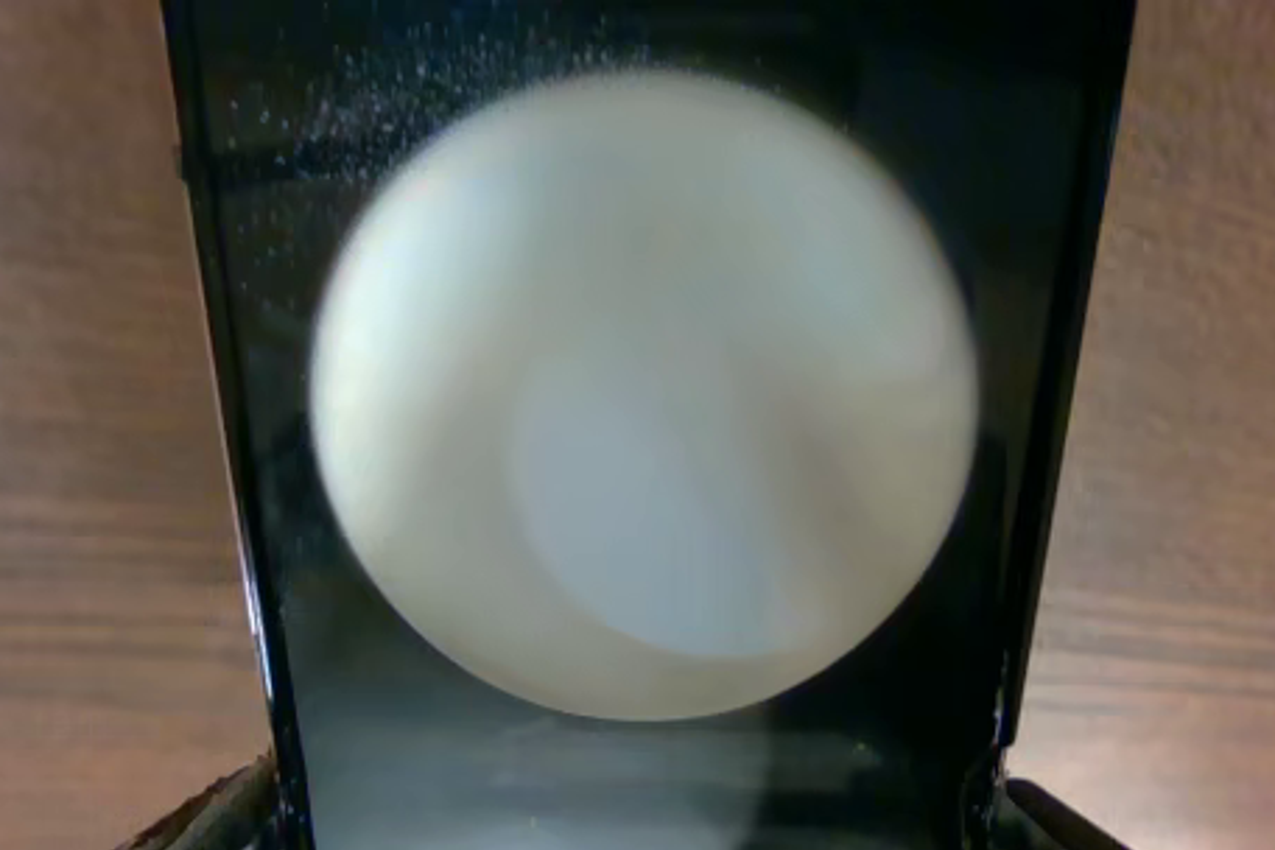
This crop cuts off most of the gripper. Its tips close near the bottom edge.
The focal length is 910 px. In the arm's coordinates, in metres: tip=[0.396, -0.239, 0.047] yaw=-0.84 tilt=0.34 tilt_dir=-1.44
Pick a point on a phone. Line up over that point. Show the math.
Phone: at (747, 840)
Spot straight below the gripper: (643, 825)
Gap right in the picture ≈ 0.009 m
Gap up in the picture ≈ 0.003 m
Picture right, in the arm's axes = (cos(yaw), sin(yaw)) = (cos(-0.84), sin(-0.84)) = (0.667, -0.745)
Picture up, in the arm's axes = (-sin(yaw), cos(yaw)) = (0.745, 0.667)
Move = gap right × picture right + gap up × picture up = 0.009 × (0.667, -0.745) + 0.003 × (0.745, 0.667) = (0.008, -0.005) m
Goal = tip + move = (0.396, -0.239) + (0.008, -0.005) = (0.404, -0.244) m
Distance to move = √(0.008² + (-0.005)²) = 0.009 m
Lined up before moving (within 0.02 m)? 0.009 < 0.02, so yes
